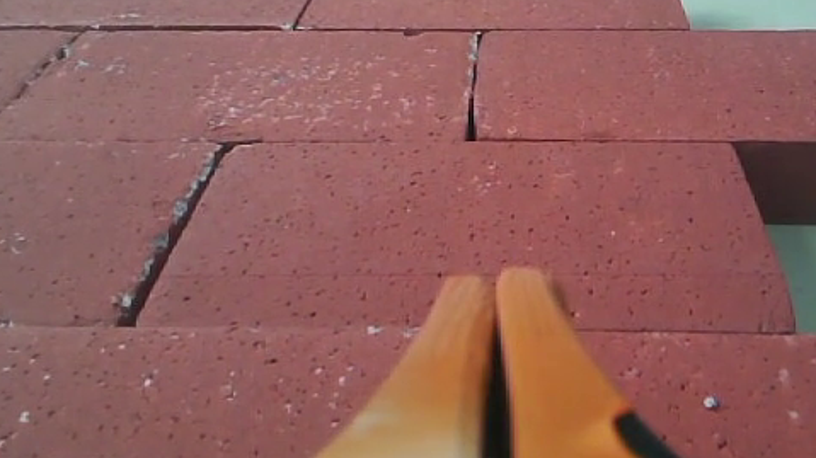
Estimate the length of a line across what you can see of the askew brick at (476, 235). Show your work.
Real span ≈ 23.5 cm
Opposite edges: (185, 233), (768, 238)
Apparent span = sqrt((768 - 185)^2 + (238 - 233)^2) = 583 px
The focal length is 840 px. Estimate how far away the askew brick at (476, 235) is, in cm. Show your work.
Depth = focal length * real span / apparent span = 840 * 23.5 / 583 = 33.9 cm
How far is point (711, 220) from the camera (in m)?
0.35
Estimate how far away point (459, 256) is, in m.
0.33
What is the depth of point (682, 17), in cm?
50.6
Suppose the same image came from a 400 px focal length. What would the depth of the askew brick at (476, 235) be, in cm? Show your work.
Depth = focal length * real span / apparent span = 400 * 23.5 / 583 = 16.1 cm
